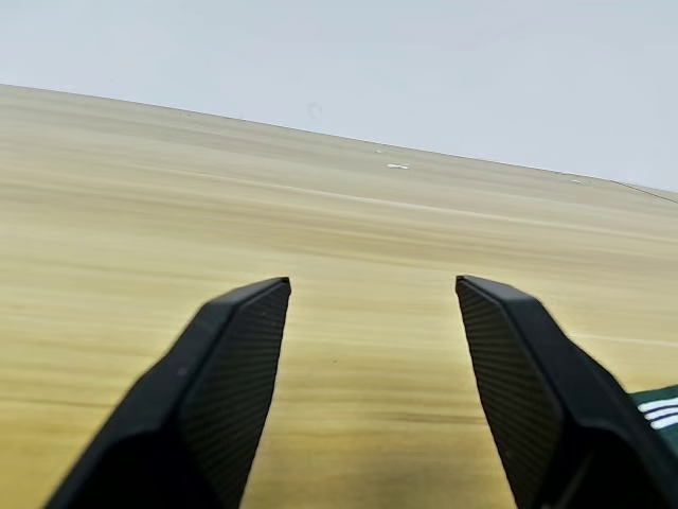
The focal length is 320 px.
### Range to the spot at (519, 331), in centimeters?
I'd estimate 6.3 cm.

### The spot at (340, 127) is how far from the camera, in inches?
The camera is 20.9 in from the spot at (340, 127).

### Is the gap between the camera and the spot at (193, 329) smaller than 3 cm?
no

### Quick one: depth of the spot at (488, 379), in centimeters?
The camera is 7.8 cm from the spot at (488, 379).

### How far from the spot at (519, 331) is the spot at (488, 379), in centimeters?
That's roughly 2.1 cm.

